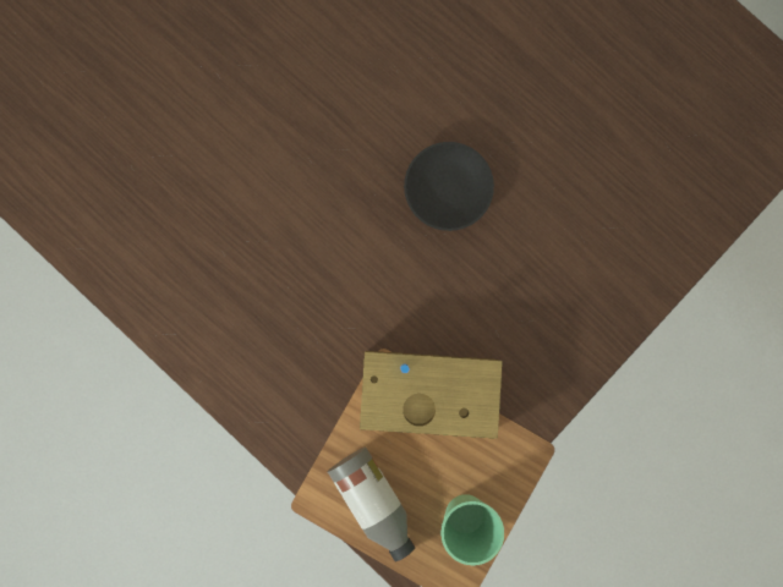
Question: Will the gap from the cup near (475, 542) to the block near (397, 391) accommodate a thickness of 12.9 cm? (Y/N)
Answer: N.

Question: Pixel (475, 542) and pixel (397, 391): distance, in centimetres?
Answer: 20.6 cm.

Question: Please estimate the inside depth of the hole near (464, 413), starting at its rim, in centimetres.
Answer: 1.9 cm.

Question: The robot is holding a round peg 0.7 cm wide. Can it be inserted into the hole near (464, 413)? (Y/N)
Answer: Y.

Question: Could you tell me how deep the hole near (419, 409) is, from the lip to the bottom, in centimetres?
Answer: 2.6 cm.

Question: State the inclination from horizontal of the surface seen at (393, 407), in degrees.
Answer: 0°.

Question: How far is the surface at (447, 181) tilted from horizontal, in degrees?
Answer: 0°.

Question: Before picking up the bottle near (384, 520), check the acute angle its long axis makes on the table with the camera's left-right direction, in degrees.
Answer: 58°.

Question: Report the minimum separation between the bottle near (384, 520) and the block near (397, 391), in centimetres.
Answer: 2.6 cm.

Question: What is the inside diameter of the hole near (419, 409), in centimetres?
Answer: 3.8 cm.

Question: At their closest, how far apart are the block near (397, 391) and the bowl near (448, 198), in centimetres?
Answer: 15.5 cm.

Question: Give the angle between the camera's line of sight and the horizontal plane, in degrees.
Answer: 87°.

